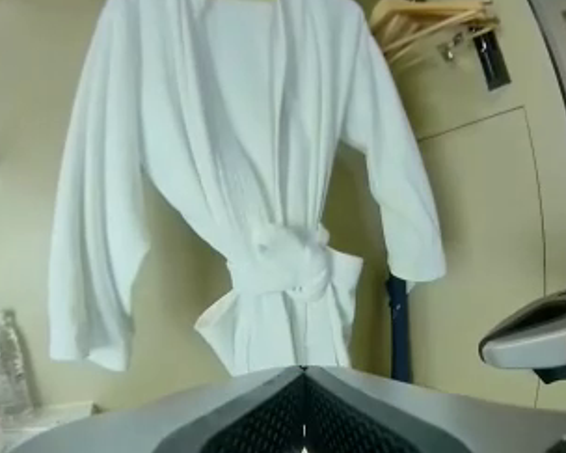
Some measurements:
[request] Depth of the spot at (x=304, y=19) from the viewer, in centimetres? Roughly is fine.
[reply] 39 cm.
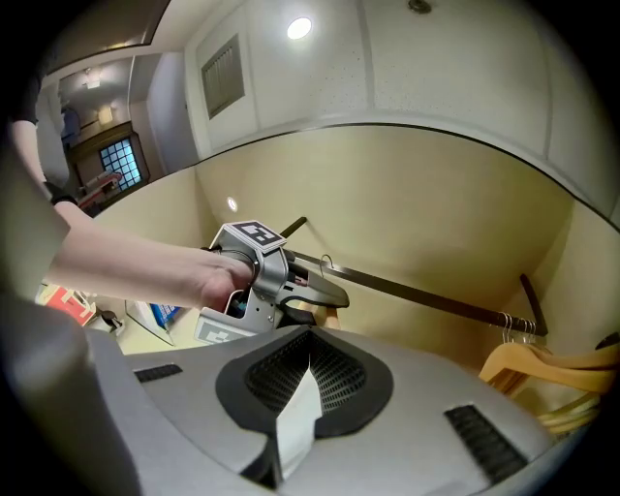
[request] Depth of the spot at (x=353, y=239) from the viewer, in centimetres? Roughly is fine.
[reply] 48 cm.
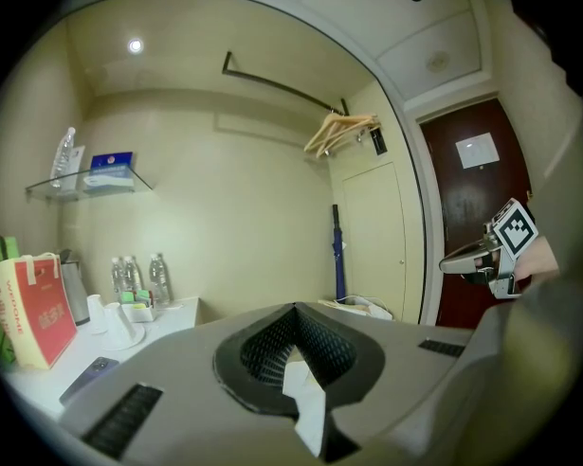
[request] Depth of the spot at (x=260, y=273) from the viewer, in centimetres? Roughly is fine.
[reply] 70 cm.
